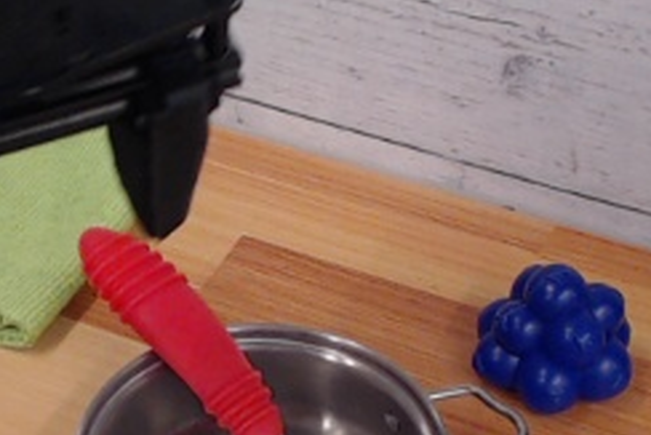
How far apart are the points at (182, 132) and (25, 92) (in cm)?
4.2
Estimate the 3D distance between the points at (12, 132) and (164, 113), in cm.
3.4
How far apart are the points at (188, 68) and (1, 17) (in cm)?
5.2
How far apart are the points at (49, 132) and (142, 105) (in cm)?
2.2
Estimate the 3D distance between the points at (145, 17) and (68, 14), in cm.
2.5
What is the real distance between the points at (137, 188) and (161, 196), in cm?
2.0
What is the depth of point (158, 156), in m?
0.370
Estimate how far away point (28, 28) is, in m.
0.328
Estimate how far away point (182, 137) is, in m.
0.368
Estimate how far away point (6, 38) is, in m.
0.328
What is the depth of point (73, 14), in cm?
33.0
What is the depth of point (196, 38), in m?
0.370
